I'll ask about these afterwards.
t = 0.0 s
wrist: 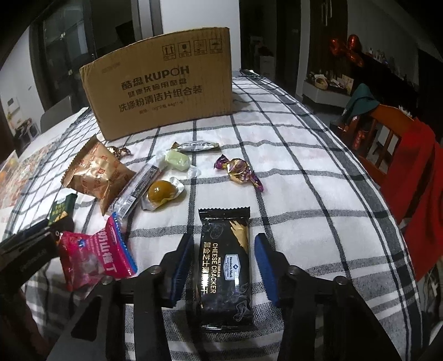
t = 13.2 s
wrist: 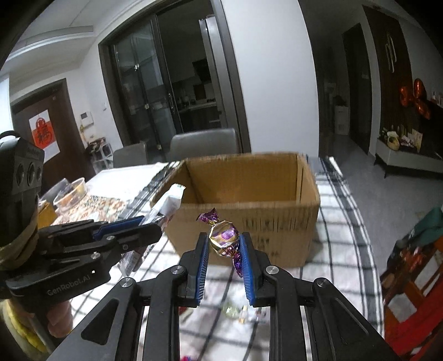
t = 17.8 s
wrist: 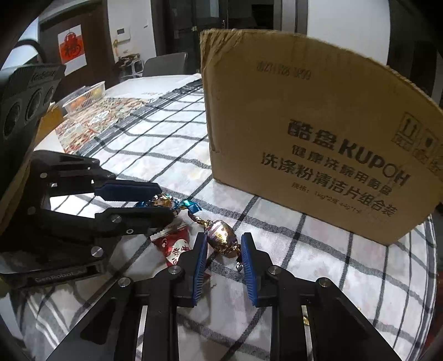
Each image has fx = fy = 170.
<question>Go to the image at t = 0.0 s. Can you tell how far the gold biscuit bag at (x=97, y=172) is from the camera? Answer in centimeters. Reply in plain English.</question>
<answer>Close to 13.4cm.</answer>
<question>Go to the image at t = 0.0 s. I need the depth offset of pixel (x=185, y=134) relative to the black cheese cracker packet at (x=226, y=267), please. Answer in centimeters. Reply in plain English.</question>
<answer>Around 13.0cm deeper.</answer>
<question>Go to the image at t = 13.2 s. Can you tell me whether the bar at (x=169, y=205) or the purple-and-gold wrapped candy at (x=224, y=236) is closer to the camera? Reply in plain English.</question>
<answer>The purple-and-gold wrapped candy, it seems.</answer>
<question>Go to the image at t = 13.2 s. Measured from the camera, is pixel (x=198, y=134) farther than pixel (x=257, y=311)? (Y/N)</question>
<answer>Y</answer>
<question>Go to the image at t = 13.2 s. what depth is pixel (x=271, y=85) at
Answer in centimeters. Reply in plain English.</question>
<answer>Around 107.8cm.</answer>
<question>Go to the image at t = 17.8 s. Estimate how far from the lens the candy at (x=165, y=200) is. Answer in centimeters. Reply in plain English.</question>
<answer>Maybe 13.7cm.</answer>
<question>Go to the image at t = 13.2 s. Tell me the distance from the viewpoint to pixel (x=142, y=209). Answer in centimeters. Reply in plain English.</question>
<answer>Looks like 50.8cm.</answer>
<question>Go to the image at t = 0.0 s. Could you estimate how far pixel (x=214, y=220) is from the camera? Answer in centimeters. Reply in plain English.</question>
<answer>I'd say 13.2cm.</answer>
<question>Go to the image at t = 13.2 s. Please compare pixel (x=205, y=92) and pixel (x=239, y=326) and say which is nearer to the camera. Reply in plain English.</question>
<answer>pixel (x=239, y=326)</answer>
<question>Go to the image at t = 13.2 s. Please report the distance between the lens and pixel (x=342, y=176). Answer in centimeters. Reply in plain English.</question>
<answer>Estimated at 44.1cm.</answer>
